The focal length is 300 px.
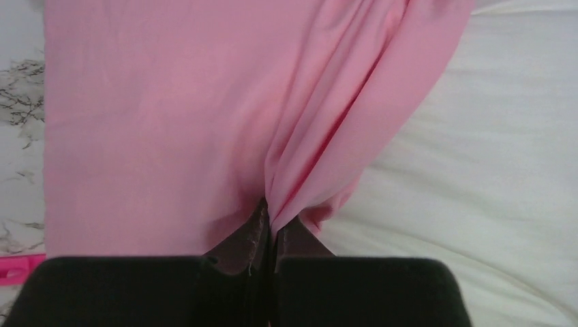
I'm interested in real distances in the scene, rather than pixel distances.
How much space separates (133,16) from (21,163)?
216mm

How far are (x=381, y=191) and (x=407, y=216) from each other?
1.9 centimetres

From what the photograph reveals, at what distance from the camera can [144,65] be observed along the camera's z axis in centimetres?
16.7

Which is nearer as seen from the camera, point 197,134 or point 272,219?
point 272,219

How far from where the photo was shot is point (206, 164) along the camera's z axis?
0.534ft

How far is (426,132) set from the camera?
0.157m

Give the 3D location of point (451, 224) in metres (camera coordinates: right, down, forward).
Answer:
(0.085, 0.031, 0.156)

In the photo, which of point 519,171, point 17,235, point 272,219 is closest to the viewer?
point 272,219

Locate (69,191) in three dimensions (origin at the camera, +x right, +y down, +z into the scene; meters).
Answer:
(-0.128, 0.014, 0.168)

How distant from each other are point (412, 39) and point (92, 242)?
0.207m

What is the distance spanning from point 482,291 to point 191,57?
20.5 cm

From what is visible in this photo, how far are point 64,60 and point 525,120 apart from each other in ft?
0.869

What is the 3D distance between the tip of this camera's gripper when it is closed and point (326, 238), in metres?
0.033

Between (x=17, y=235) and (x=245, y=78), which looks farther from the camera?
(x=17, y=235)

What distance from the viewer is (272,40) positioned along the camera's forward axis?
158mm

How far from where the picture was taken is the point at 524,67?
0.516 feet

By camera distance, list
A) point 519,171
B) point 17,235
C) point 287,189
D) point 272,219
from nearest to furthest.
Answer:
point 272,219 → point 287,189 → point 519,171 → point 17,235

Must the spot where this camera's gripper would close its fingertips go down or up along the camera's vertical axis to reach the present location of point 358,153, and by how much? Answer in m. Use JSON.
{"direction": "up", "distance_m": 0.025}

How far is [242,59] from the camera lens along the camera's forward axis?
161 millimetres

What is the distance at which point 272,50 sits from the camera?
0.158 meters

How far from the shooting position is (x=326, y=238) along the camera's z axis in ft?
0.512

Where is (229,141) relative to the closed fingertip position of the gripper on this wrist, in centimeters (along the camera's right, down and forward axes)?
(-2.7, -3.3, 1.1)

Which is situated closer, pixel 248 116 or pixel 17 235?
pixel 248 116

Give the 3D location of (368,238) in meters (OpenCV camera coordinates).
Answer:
(0.040, 0.038, 0.156)

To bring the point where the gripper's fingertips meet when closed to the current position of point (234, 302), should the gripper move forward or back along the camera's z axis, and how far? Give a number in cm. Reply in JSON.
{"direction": "back", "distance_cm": 9.8}

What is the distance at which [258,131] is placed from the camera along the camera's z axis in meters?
0.160

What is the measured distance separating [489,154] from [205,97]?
0.511 ft
